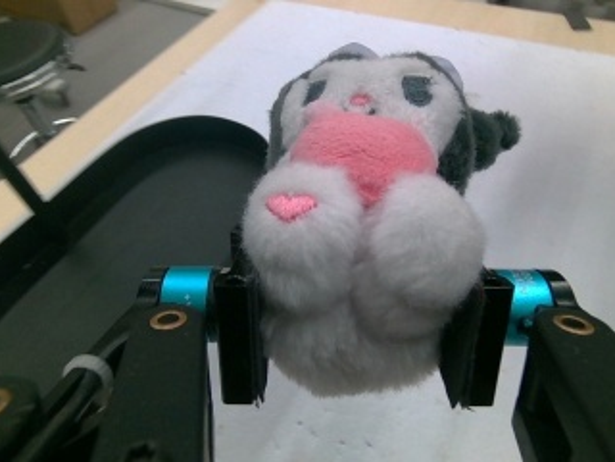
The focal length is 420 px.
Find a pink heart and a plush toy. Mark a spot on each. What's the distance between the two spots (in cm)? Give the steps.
Pink heart: at (287, 206), depth ≈ 7.3 cm
Plush toy: at (364, 235), depth ≈ 7.2 cm
Offset across the image ≈ 1.4 cm
Depth offset = 7.3 - 7.2 = 0.1 cm
Distance = √(offset across the image² + depth offset²) = √(1.4² + 0.1²) = 1.4 cm
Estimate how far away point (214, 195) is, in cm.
34.6
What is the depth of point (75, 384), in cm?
6.2
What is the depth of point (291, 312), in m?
0.077
